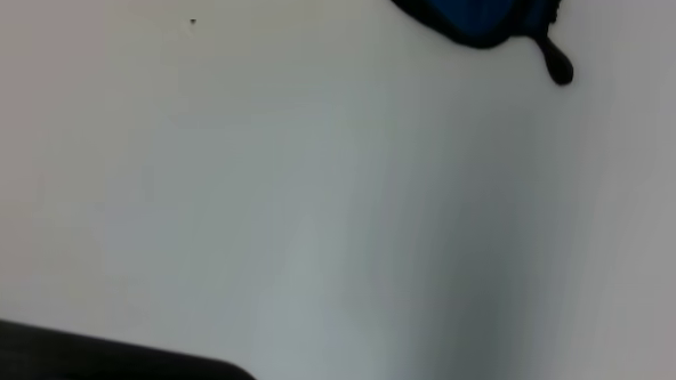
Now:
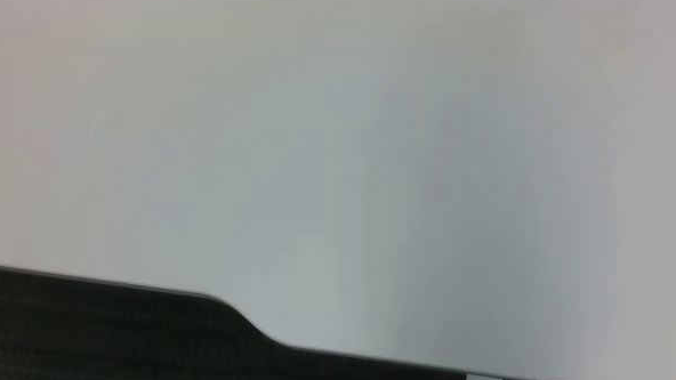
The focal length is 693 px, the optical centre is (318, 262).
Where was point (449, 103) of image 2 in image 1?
[453, 198]
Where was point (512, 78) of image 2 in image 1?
[516, 176]
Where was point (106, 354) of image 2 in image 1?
hidden
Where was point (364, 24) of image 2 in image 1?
[378, 111]
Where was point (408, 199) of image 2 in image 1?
[407, 290]
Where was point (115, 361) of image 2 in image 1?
hidden
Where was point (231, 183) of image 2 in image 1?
[248, 267]
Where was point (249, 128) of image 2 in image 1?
[265, 214]
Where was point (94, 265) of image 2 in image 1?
[128, 336]
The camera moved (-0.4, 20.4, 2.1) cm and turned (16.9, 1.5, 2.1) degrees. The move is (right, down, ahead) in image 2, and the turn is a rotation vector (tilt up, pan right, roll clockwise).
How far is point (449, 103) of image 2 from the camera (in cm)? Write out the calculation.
Same point in image 1: (453, 198)
Lens distortion: small
With the camera's turn undone = (453, 198) rotated by (-16.9, -1.5, -2.1) degrees = (437, 400)
Disparity in y = 400 − 103 = 297 px
Pixels from centre = 400 − 262 = 138 px
Depth = (focal length × move down − pixels from centre × move ahead) / disparity = (693 × 20.4 − 138 × 2.1) / 297 = (14137.2 − 289.8) / 297 = 13847.4 / 297 = 46.6 cm
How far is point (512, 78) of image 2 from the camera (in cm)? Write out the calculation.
Same point in image 1: (516, 176)
Lens distortion: small
With the camera's turn undone = (516, 176) rotated by (-16.9, -1.5, -2.1) degrees = (498, 375)
Disparity in y = 375 − 78 = 297 px
Pixels from centre = 375 − 262 = 113 px
Depth = (focal length × move down − pixels from centre × move ahead) / disparity = (693 × 20.4 − 113 × 2.1) / 297 = (14137.2 − 237.3) / 297 = 13899.9 / 297 = 46.8 cm
